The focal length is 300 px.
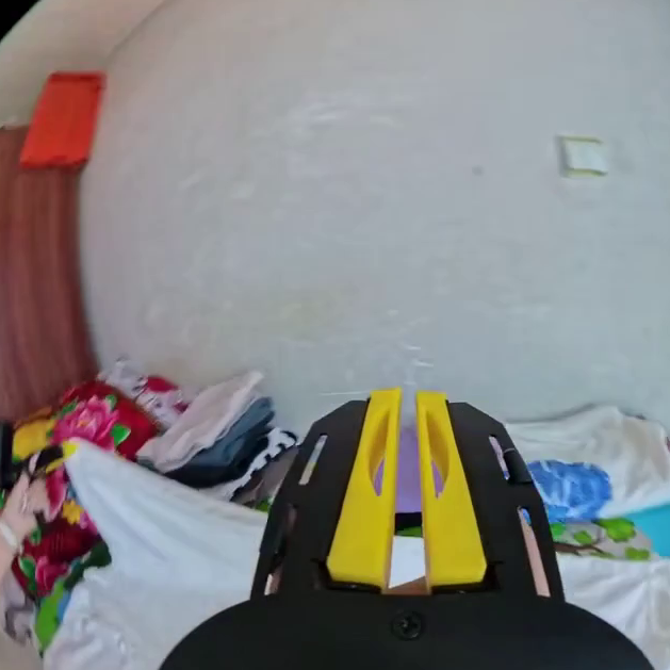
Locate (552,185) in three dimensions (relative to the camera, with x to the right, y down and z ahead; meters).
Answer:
(0.449, -0.360, 0.515)

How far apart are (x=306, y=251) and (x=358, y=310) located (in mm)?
208

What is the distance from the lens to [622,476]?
325mm

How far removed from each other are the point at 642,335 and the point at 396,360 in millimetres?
651

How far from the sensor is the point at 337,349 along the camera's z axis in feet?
2.685

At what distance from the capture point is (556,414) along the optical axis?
60.5 cm

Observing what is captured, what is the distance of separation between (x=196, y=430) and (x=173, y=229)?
0.704 metres

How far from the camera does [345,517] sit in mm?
64

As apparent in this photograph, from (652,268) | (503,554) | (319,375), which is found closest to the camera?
(503,554)

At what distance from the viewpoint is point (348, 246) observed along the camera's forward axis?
2.437ft

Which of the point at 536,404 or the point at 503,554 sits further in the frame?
the point at 536,404

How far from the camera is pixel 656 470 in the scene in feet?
0.946

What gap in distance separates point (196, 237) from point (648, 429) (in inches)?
52.55

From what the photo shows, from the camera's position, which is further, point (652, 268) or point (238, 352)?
point (238, 352)

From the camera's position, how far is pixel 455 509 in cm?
6.0

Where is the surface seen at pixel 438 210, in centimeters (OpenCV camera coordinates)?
(21.9, -29.2, 63.6)

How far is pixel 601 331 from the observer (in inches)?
20.71

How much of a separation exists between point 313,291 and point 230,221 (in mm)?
348

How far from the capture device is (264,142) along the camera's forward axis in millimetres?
772

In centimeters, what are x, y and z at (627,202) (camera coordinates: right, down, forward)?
(62.7, -35.2, 44.0)

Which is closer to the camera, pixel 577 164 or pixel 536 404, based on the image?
pixel 577 164

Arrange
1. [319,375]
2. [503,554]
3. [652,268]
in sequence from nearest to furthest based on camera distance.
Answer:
[503,554] → [652,268] → [319,375]

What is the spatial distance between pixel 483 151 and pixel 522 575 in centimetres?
75.5
